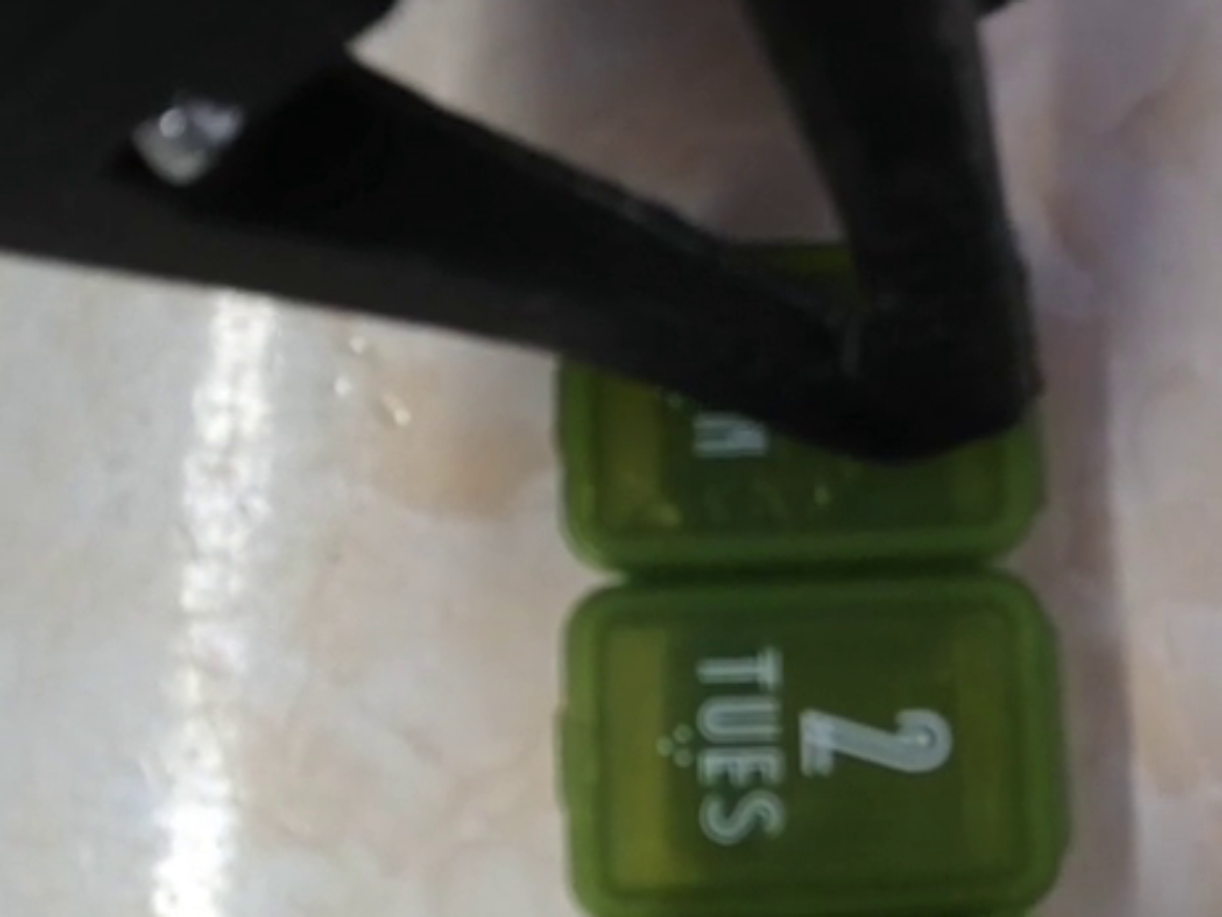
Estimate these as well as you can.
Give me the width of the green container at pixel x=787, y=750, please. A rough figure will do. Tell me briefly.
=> Around 3 cm, I'd say.
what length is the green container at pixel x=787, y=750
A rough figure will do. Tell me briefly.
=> Somewhere around 4 cm.
